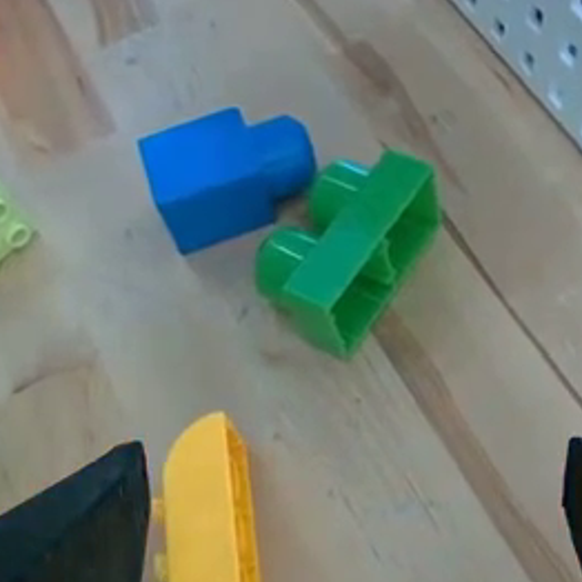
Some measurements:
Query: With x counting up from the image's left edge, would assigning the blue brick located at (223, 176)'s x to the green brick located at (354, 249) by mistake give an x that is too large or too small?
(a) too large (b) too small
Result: b
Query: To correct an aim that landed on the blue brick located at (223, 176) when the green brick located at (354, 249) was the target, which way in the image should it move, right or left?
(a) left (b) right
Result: b
